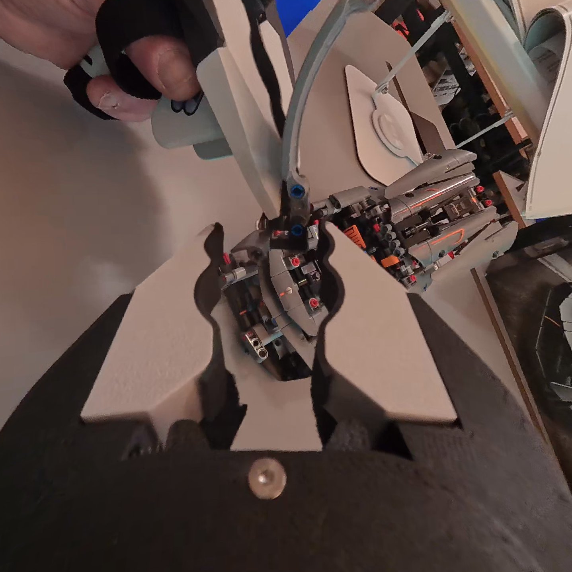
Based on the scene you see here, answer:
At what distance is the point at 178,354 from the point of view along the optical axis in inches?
2.93

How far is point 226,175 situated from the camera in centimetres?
27.0

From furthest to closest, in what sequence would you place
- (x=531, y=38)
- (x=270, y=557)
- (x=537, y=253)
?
(x=537, y=253) > (x=531, y=38) > (x=270, y=557)

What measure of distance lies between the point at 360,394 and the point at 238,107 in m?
0.105

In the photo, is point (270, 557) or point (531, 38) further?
point (531, 38)

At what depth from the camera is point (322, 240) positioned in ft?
0.400

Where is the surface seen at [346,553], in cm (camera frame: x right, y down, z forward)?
(0.8, 3.5, 4.6)

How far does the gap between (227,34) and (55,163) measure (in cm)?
14.8

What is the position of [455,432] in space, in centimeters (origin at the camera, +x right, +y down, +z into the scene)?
(3.1, 2.6, 6.4)

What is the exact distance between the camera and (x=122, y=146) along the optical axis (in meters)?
0.218

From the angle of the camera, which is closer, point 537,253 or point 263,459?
point 263,459

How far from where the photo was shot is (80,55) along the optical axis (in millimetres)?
158

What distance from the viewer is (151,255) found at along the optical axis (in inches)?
8.27

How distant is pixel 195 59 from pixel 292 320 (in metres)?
0.158

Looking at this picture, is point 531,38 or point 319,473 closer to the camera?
point 319,473

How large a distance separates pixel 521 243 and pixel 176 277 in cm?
60.8

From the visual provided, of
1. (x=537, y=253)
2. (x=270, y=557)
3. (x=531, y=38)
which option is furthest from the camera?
(x=537, y=253)

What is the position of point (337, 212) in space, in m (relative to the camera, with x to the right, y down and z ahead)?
(0.048, -0.072, 0.300)

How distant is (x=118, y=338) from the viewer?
0.077 m

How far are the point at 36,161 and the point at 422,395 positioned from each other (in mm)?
233

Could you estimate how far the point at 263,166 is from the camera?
0.408ft

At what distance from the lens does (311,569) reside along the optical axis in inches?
1.77

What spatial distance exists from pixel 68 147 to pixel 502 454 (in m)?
0.254
